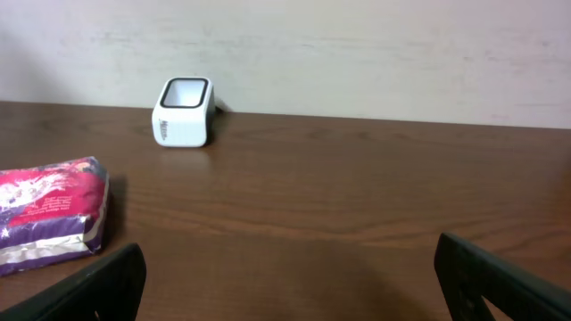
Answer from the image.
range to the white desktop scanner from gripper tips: 416 mm
